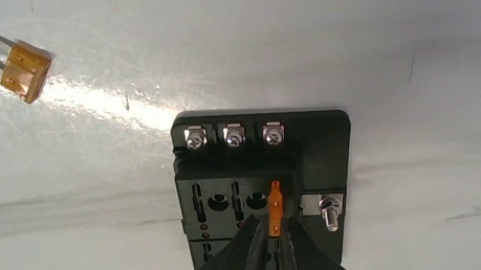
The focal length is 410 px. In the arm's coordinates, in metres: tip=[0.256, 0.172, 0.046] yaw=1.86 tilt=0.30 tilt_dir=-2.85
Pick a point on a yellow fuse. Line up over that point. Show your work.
Yellow fuse: pixel (22, 72)
Where the gripper would land: (265, 206)
Error right in the picture ≈ -0.087 m
Error up in the picture ≈ 0.047 m
Picture right, in the arm's axes = (cos(yaw), sin(yaw)) = (cos(1.86), sin(1.86)) = (-0.285, 0.958)
Picture up, in the arm's axes = (-sin(yaw), cos(yaw)) = (-0.958, -0.285)
Move = error right × picture right + error up × picture up = -0.087 × (-0.285, 0.958) + 0.047 × (-0.958, -0.285) = (-0.020, -0.097) m
Target = tip + move = (0.256, 0.172) + (-0.020, -0.097) = (0.236, 0.075) m
Distance to move = √((-0.020)² + (-0.097)²) = 0.099 m
Lined up to begin with (within 0.02 m)? 0.099 ≥ 0.02, so no
